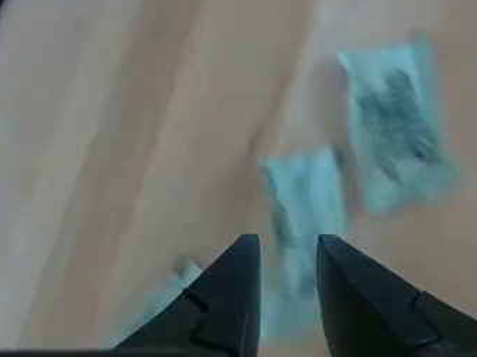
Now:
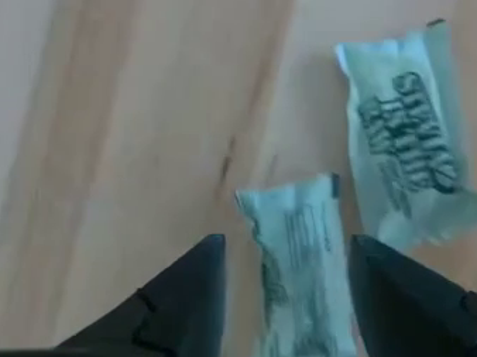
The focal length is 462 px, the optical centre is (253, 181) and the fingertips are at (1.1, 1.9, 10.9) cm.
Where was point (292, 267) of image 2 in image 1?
[299, 218]
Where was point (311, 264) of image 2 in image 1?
[314, 217]
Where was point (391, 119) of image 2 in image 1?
[383, 105]
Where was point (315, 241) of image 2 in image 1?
[319, 200]
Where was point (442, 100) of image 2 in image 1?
[424, 92]
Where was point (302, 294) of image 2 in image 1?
[307, 241]
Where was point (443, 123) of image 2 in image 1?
[424, 107]
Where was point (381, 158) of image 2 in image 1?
[375, 135]
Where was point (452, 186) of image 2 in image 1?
[431, 157]
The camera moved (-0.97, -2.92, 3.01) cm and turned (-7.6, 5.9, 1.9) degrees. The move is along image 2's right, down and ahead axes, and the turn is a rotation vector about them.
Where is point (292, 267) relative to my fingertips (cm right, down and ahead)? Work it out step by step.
Match in image 1: (299, 218)
Lens distortion: small
Without the rotation = (299, 218) rotated by (7.6, -5.9, -1.9) degrees = (251, 156)
Parallax in y = 156 - 267 = -111 px
Pixels from centre = 156 - 181 = -25 px
Depth = (focal length × move down - pixels from centre × move ahead) / parallax = (462 × (-2.92) - (-25) × 3.01) / (-111) = (-1349.04 - (-75.25)) / (-111) = -1273.79 / (-111) = 11.5 cm
Right of the camera = (x - centre x) × depth / focal length = (292 - 253) × 11.5 / 462 = 1.0 cm
Down from the camera = (y - centre y) × depth / focal length = (267 - 181) × 11.5 / 462 = 2.1 cm
From the fingertips = (right, down, depth) - fingertips = (1.0, 2.1, 11.5) - (1.1, 1.9, 10.9) = (-0.1, 0.2, 0.6) cm
Between the fingers? yes
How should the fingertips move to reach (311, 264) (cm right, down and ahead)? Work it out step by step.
Match in image 1: (314, 217)
Lens distortion: small
Without the rotation = (314, 217) rotated by (7.6, -5.9, -1.9) degrees = (266, 154)
Parallax in y = 154 - 264 = -110 px
Pixels from centre = 154 - 181 = -27 px
Depth = (focal length × move down - pixels from centre × move ahead) / parallax = (462 × (-2.92) - (-27) × 3.01) / (-110) = (-1349.04 - (-81.27)) / (-110) = -1267.77 / (-110) = 11.5 cm
Right of the camera = (x - centre x) × depth / focal length = (311 - 253) × 11.5 / 462 = 1.4 cm
Down from the camera = (y - centre y) × depth / focal length = (264 - 181) × 11.5 / 462 = 2.1 cm
From the fingertips = (right, down, depth) - fingertips = (1.4, 2.1, 11.5) - (1.1, 1.9, 10.9) = (0.3, 0.2, 0.6) cm
Between the fingers? yes
